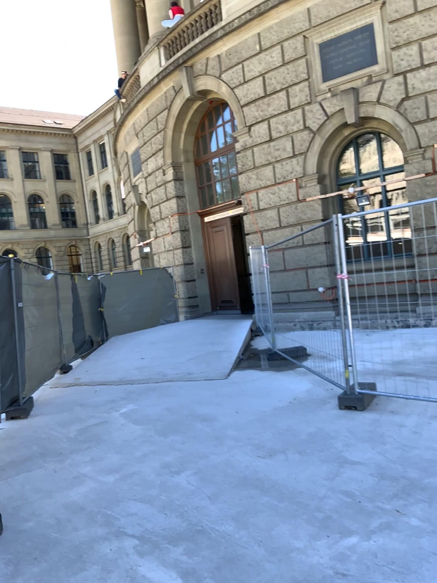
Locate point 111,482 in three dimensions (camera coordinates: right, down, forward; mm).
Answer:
(-797, 1425, 3600)

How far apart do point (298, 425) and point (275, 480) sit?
1164 millimetres

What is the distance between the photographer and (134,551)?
2.64m

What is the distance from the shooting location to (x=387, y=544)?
2.47 metres

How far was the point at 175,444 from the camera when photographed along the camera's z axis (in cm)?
432

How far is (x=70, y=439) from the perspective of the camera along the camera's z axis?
15.4ft

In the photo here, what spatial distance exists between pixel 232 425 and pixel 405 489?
1916 millimetres

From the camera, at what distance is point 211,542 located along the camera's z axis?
8.69 feet

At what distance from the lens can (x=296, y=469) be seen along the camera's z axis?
3518 mm

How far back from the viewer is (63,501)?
132 inches

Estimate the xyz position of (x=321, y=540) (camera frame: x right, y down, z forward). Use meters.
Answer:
(0.53, 1.32, 2.57)

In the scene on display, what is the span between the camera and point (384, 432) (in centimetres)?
407

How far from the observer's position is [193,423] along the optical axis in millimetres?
4852

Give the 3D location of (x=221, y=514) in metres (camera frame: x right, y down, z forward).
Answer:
(0.01, 1.36, 2.94)
